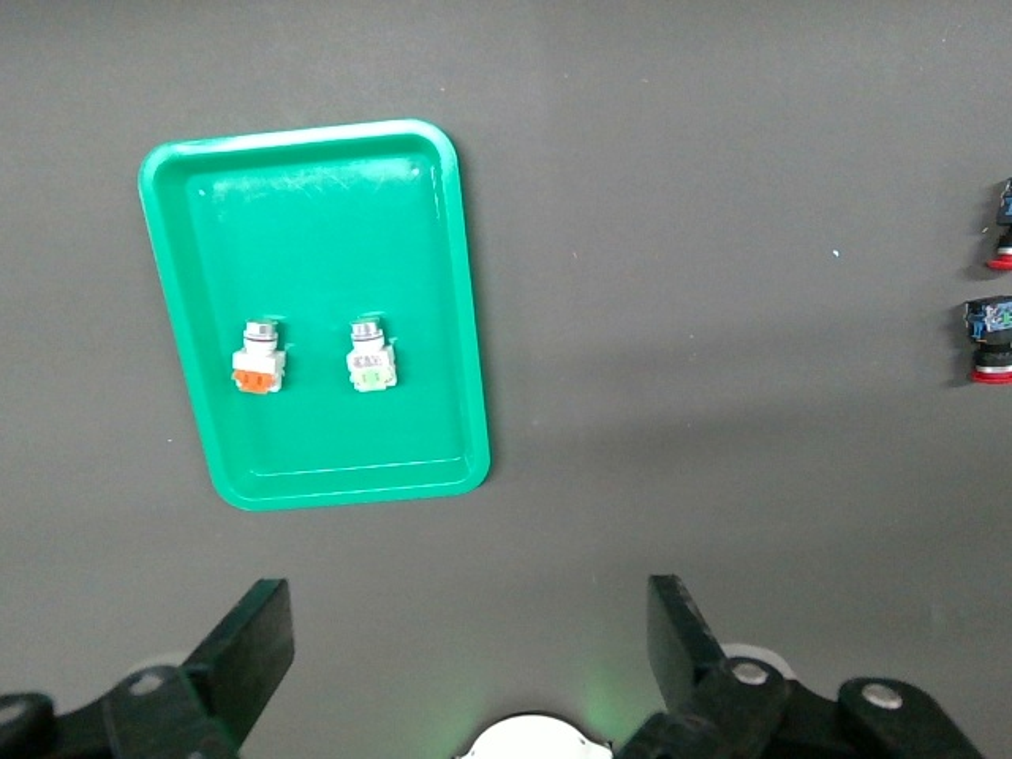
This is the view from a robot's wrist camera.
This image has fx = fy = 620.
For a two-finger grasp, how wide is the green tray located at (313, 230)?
26.2cm
